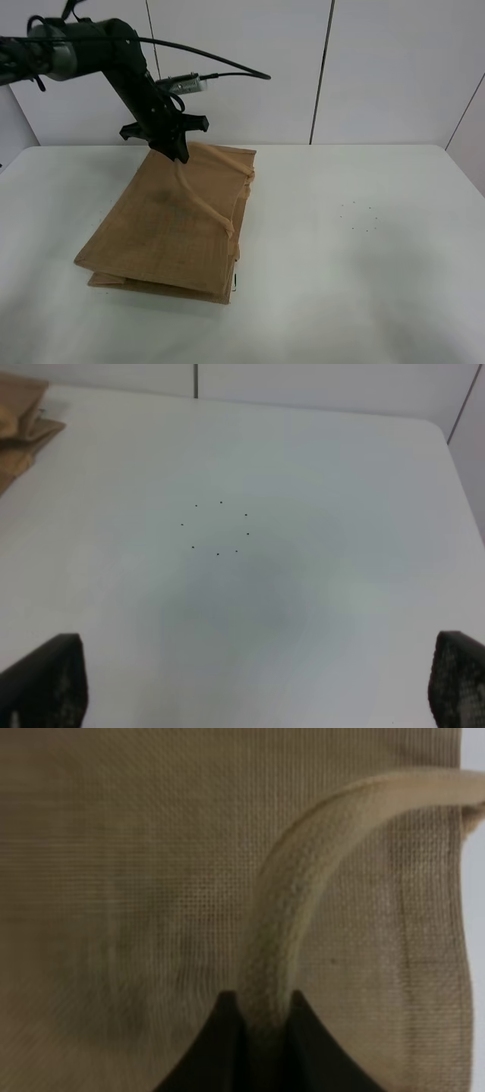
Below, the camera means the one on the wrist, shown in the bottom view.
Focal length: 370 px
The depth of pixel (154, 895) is 6.5 inches.
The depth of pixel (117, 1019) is 6.6 inches.
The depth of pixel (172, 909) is 6.4 inches.
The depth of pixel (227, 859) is 6.4 inches.
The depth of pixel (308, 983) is 6.4 inches.
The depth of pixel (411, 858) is 6.3 inches.
